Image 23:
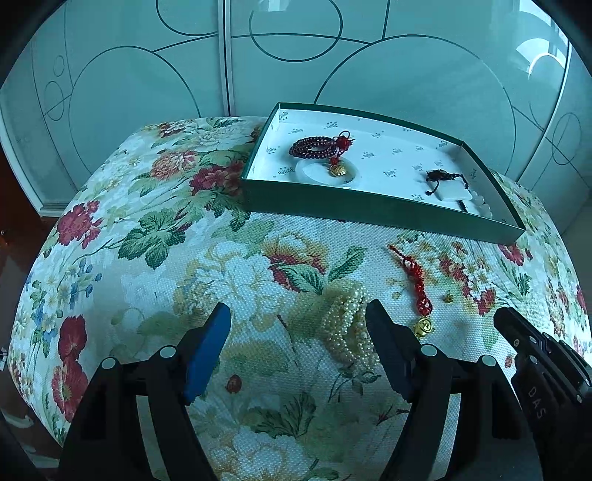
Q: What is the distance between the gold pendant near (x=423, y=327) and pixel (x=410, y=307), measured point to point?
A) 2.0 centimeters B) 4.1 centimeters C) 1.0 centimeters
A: A
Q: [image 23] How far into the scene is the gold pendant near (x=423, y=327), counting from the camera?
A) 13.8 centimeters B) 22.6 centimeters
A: A
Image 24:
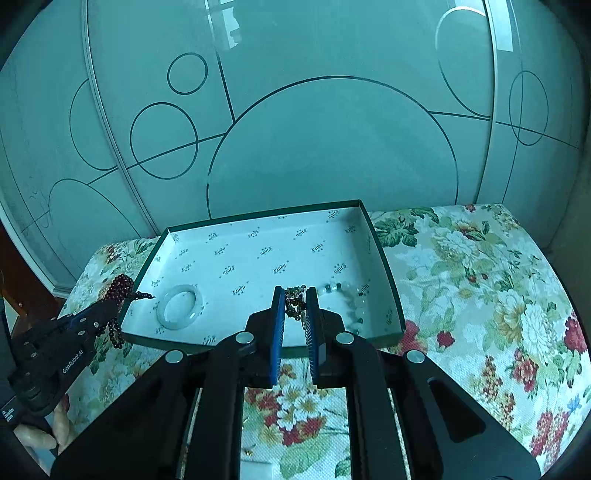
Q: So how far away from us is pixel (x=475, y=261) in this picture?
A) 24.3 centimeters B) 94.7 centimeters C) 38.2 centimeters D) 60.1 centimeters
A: A
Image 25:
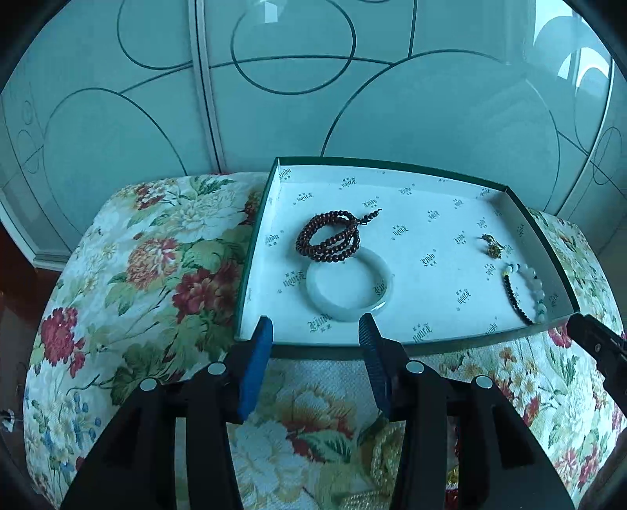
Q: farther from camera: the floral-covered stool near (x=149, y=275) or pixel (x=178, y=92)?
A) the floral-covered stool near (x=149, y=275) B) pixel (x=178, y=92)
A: B
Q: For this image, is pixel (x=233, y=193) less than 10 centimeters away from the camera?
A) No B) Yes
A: A
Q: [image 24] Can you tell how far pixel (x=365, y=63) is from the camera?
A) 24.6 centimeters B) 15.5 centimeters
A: A
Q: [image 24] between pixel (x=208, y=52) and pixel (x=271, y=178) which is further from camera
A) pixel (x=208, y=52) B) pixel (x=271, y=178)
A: B
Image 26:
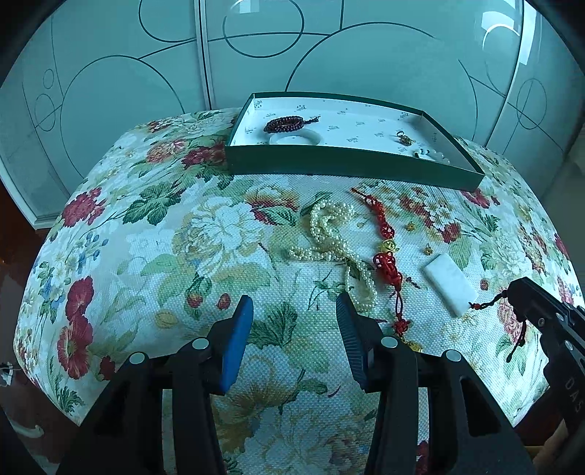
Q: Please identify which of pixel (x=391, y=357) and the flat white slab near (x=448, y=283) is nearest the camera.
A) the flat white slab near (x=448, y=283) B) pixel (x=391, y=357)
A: B
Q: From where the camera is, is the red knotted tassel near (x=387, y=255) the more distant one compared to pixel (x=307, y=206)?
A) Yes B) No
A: B
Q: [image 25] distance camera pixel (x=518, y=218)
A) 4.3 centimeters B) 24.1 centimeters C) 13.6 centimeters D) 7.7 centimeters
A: B
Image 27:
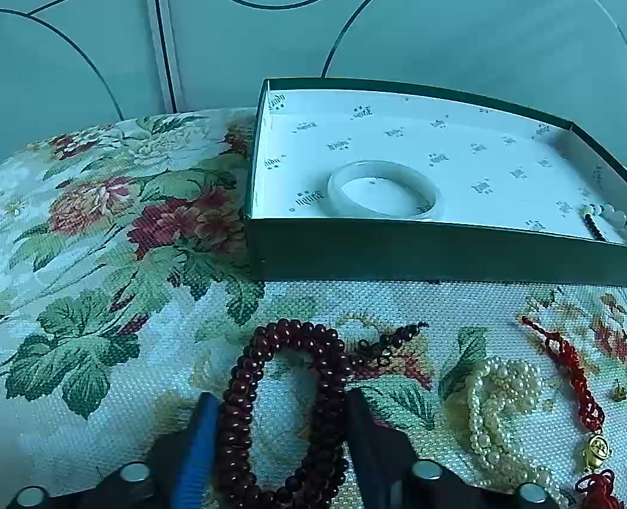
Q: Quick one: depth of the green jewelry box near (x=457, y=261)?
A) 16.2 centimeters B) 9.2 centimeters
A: A
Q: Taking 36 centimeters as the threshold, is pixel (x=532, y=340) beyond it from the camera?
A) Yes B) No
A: B
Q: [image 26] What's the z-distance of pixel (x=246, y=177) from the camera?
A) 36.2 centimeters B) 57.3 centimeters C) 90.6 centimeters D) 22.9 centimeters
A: D
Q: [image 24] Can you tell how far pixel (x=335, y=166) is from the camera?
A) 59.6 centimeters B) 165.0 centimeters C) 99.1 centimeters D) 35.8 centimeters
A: D
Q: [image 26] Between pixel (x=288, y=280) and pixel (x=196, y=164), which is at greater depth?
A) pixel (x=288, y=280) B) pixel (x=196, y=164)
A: B
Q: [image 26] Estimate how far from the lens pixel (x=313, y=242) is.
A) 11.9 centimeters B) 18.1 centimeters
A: B
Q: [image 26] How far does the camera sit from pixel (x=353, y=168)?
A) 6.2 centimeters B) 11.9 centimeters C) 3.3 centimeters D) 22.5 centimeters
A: D
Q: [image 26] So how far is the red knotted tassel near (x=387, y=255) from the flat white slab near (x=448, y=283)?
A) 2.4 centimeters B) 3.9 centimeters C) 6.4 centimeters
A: C
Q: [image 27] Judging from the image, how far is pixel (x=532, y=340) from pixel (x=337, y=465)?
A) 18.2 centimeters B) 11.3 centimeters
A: B
